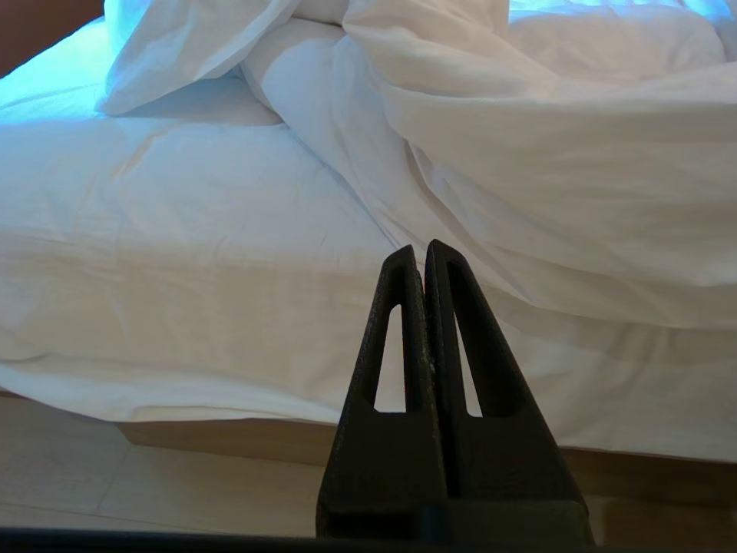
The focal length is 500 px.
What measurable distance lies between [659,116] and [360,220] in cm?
27.7

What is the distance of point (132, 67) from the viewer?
0.583m

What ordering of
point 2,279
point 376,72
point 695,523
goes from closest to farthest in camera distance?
point 376,72, point 2,279, point 695,523

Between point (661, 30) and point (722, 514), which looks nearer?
point (661, 30)

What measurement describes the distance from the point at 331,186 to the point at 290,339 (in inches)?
6.61

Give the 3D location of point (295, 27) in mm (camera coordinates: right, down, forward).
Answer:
(-79, -271, 551)

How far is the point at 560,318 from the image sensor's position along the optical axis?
44.9 cm

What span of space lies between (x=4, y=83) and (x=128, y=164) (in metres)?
0.375

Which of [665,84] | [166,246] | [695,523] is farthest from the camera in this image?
[695,523]

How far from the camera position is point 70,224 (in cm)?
51.6

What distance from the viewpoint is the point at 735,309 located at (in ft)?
1.100

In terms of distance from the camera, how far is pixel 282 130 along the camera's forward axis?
567 mm

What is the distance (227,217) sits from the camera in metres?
0.491

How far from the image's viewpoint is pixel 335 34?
0.542 m

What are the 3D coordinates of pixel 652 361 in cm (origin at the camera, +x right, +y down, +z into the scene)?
(26.4, 7.9, 46.1)

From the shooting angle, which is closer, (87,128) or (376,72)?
(376,72)

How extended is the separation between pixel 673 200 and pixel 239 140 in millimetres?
438

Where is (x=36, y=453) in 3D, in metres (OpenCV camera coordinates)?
(-0.613, 0.327, 0.928)

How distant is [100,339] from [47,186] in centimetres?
18.2

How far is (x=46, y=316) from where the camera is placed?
583 mm

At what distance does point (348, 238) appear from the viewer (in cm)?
46.6

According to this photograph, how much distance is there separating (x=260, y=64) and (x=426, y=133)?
1.023 feet

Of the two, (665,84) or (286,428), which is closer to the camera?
(665,84)
